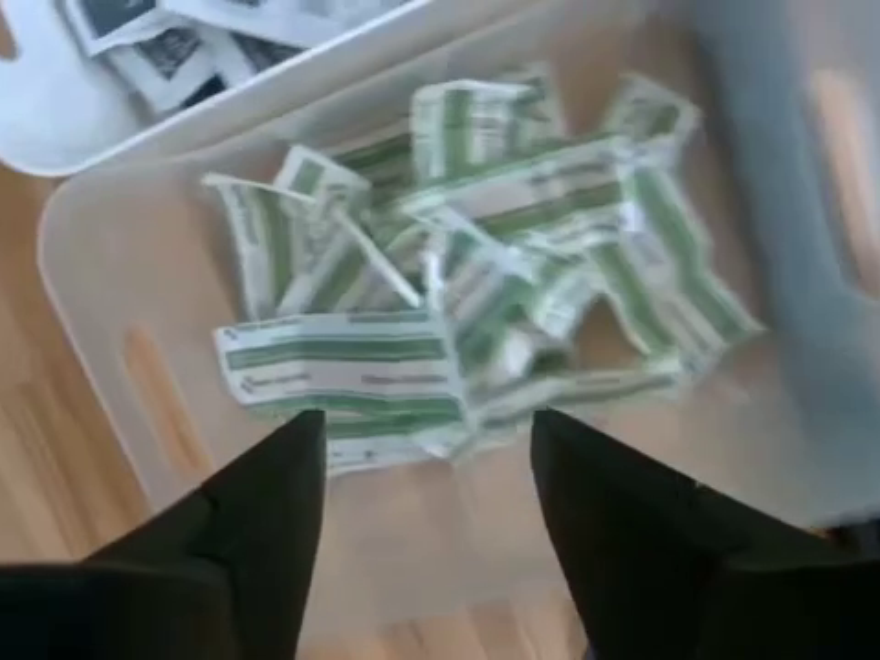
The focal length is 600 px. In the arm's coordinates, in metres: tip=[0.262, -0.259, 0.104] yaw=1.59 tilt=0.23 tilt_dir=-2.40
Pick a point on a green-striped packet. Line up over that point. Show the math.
Green-striped packet: pixel (653, 116)
Spot straight below the gripper: (451, 352)
Error right in the image ≈ 0.058 m
Error up in the image ≈ 0.068 m
Image right, in the arm's axes = (cos(yaw), sin(yaw)) = (cos(1.59), sin(1.59)) = (-0.019, 1.000)
Image up, in the arm's axes = (-sin(yaw), cos(yaw)) = (-1.000, -0.019)
Move = error right × image right + error up × image up = 0.058 × (-0.019, 1.000) + 0.068 × (-1.000, -0.019) = (-0.069, 0.057) m
New position = tip + move = (0.262, -0.259) + (-0.069, 0.057) = (0.193, -0.202) m
Length of the move = √((-0.069)² + 0.057²) = 0.089 m
Already lined up (within 0.02 m)? 0.089 ≥ 0.02, so no
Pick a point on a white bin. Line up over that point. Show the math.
White bin: pixel (813, 428)
Spot straight below the gripper: (451, 352)
Error right in the image ≈ 0.112 m
Error up in the image ≈ -0.027 m
Image right, in the arm's axes = (cos(yaw), sin(yaw)) = (cos(1.59), sin(1.59)) = (-0.019, 1.000)
Image up, in the arm's axes = (-sin(yaw), cos(yaw)) = (-1.000, -0.019)
Move = error right × image right + error up × image up = 0.112 × (-0.019, 1.000) + (-0.027) × (-1.000, -0.019) = (0.025, 0.113) m
New position = tip + move = (0.262, -0.259) + (0.025, 0.113) = (0.287, -0.146) m
Length of the move = √(0.025² + 0.113²) = 0.116 m
Already lined up (within 0.02 m)? 0.116 ≥ 0.02, so no
